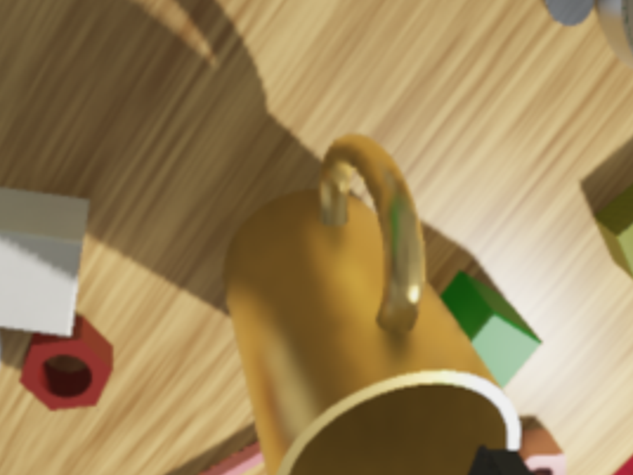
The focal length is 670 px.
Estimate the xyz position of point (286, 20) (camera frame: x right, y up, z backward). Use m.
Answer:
(-0.008, 0.072, -0.216)

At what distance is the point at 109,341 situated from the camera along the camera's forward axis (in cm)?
25.2

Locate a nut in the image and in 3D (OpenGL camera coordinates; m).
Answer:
[67, 381], at (-0.098, -0.056, -0.247)

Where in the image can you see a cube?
(492, 327)

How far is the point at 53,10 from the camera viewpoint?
0.19 metres

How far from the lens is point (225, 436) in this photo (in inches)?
11.29

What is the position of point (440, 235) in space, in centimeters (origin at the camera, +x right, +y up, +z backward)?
(4.9, 0.2, -26.6)

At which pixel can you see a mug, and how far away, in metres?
(355, 353), 0.159 metres

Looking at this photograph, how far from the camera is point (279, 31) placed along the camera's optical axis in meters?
0.22

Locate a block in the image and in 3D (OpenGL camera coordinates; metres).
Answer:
(27, 261), at (-0.088, -0.006, -0.192)

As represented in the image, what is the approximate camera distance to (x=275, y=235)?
0.22 m

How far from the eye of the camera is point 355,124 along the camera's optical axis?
0.24 meters

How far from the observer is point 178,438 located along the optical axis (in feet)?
0.92

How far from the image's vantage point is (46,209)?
208 millimetres
